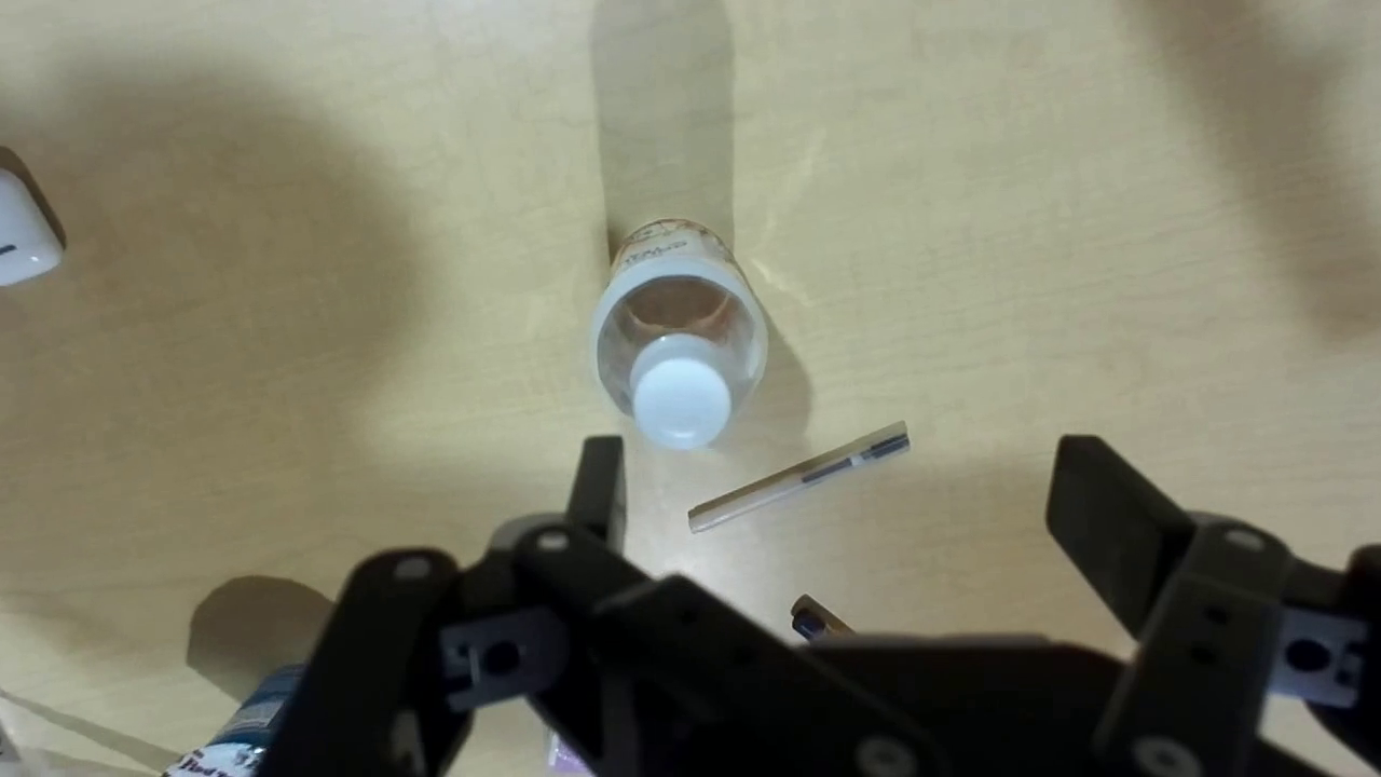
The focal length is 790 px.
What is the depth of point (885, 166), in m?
0.423
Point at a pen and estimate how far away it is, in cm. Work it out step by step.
Pixel: (797, 476)
Edge pixels: (688, 521), (907, 434)
Size in pixels = √((907 − 688)² + (521 − 434)²) = 236 px
Actual size ≈ 14.1 cm
Depth = focal length × actual size ÷ size in pixels = 790 × 14.1 ÷ 236 = 47.2 cm
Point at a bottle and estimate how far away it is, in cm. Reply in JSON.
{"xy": [677, 324], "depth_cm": 26.8}
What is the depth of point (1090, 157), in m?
0.428
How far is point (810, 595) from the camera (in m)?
0.506
